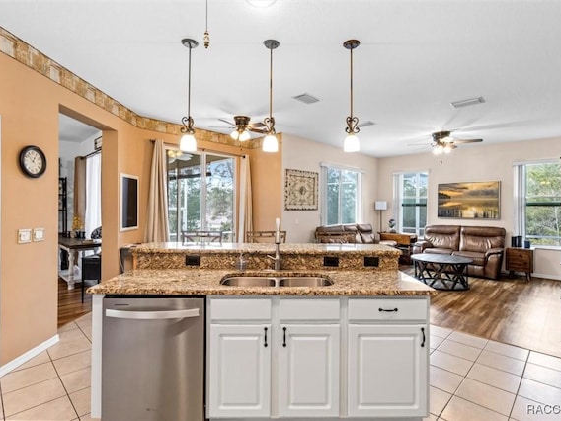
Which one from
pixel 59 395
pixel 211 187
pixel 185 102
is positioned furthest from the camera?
pixel 211 187

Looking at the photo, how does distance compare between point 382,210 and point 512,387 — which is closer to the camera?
point 512,387

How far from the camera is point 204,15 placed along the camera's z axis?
2.32 metres

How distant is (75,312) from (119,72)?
3092 millimetres

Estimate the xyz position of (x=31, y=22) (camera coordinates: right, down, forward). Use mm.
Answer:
(-2015, -1522, 2474)

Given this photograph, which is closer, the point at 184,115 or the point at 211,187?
the point at 184,115

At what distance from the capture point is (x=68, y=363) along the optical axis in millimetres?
2763

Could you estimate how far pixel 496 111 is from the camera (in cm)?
440

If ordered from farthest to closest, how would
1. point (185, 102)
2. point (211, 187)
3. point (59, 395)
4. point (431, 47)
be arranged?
point (211, 187) → point (185, 102) → point (431, 47) → point (59, 395)

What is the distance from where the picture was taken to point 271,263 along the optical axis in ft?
8.18

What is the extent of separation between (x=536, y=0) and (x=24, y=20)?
3.84m

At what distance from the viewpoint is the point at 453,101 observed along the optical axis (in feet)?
13.3

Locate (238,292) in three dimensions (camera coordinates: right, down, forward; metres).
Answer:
(-0.26, 0.50, 1.87)

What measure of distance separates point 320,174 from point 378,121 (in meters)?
1.92

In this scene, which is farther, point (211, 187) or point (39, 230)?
point (211, 187)

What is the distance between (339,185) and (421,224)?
2.49 metres

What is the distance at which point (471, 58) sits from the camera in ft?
9.56

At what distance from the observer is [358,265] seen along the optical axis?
8.10 ft

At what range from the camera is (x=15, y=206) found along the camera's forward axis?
2.69m

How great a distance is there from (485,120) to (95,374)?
587 centimetres

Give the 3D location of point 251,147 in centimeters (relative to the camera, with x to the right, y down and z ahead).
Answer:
(-60, -130, 631)

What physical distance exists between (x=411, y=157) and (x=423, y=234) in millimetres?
2011

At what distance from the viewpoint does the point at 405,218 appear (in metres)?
8.12
